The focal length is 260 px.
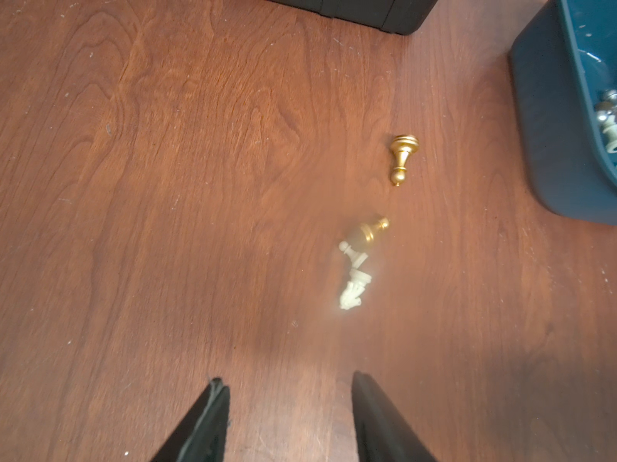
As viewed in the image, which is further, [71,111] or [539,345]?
[539,345]

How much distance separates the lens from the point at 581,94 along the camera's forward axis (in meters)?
0.251

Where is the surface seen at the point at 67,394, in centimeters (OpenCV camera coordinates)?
(-16.0, 10.2, 16.2)

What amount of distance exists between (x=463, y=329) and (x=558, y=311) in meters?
0.101

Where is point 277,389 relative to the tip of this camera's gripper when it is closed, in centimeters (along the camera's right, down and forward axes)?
(-1.8, 5.8, 9.3)

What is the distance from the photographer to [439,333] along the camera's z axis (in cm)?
22.5

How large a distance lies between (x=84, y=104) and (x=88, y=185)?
0.233 ft

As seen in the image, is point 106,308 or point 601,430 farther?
point 601,430

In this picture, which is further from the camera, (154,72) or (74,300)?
(154,72)

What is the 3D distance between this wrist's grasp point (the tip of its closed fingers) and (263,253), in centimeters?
12.4

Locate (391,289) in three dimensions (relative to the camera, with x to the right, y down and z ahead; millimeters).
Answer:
(70, 47, 225)

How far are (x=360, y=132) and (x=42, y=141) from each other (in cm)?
27.3

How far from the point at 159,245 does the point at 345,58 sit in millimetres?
255

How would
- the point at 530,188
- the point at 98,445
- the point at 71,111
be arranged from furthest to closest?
the point at 530,188
the point at 71,111
the point at 98,445

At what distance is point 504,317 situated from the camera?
241 mm

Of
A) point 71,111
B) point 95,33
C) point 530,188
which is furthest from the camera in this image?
point 530,188

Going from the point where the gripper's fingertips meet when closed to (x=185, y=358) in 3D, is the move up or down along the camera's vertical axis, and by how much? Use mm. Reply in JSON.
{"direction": "down", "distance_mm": 35}

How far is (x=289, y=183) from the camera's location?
0.230 m

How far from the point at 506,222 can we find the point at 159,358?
0.327 m

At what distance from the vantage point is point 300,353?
198mm

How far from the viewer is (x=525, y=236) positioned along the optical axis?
0.873 ft

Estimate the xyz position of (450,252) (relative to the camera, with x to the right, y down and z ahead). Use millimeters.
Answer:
(130, 19, 246)

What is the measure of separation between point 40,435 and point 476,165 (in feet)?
1.345

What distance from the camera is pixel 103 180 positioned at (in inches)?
7.82

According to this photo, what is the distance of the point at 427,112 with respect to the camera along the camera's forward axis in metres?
0.283

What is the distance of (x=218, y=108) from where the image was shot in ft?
0.772

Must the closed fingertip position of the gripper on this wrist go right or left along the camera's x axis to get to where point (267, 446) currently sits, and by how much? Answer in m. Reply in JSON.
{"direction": "left", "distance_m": 0.024}
